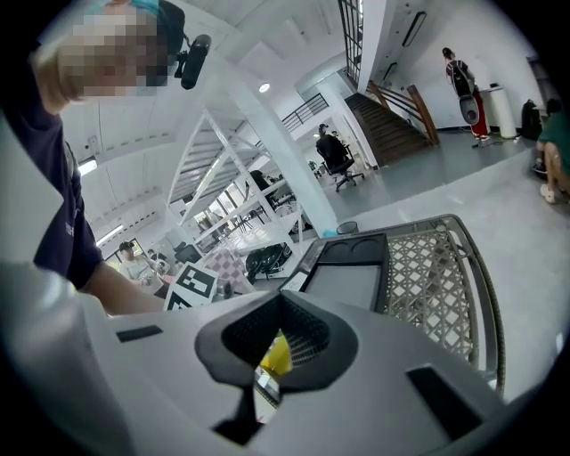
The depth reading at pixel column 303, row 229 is 186.0 centimeters.
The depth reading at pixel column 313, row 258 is 58.1 centimeters.
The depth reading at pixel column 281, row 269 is 152.1 centimeters.
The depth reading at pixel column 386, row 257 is 30.3 centimeters.
